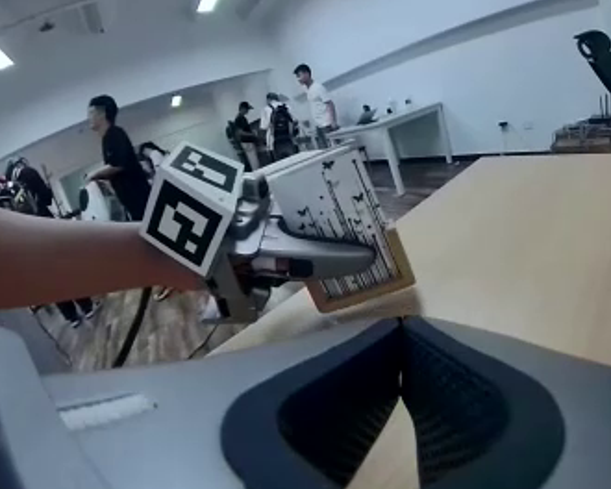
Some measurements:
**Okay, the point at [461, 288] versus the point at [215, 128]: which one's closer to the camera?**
The point at [461, 288].

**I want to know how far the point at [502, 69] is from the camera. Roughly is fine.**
Approximately 1.8 m.

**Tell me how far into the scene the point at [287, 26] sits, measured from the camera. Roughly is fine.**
Approximately 3.9 m.

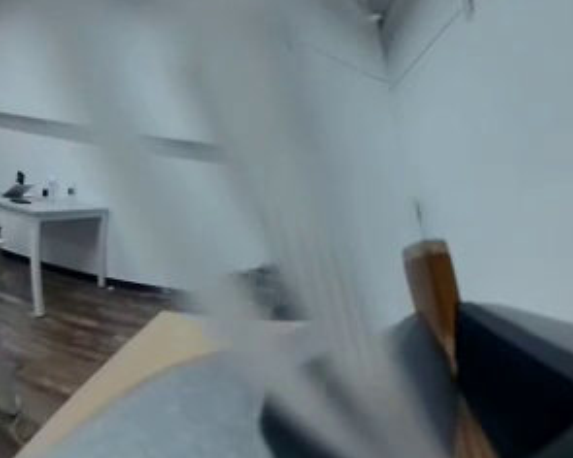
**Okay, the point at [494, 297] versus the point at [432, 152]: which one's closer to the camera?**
The point at [494, 297].

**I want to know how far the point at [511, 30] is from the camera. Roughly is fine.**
Approximately 0.7 m.

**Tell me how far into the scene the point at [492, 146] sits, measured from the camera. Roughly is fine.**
Approximately 0.8 m.

